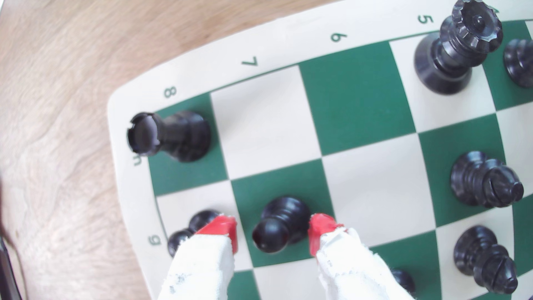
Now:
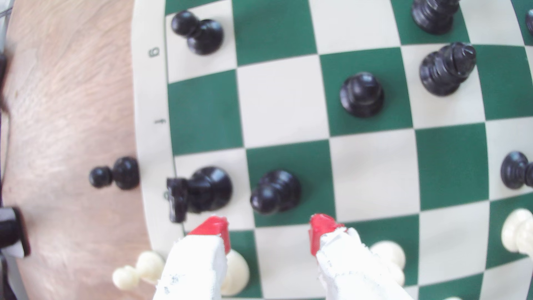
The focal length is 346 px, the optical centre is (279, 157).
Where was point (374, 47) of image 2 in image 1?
[408, 238]
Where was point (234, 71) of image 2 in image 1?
[251, 273]
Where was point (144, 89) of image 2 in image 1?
[155, 279]
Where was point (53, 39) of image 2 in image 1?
[37, 188]
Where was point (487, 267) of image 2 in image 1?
out of view
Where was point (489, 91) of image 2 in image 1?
[522, 249]
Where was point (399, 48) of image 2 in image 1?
[435, 233]
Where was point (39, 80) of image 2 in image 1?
[37, 231]
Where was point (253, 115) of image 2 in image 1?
out of view
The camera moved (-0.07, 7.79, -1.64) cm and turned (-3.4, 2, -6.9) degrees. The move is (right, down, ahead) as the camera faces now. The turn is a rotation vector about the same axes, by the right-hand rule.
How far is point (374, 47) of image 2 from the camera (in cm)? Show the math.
In image 1: (408, 238)
Lens distortion: too large to triangulate
Estimated depth: about 14.0 cm
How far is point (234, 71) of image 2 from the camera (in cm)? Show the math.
In image 1: (251, 273)
Lens distortion: too large to triangulate
Estimated depth: about 15.4 cm
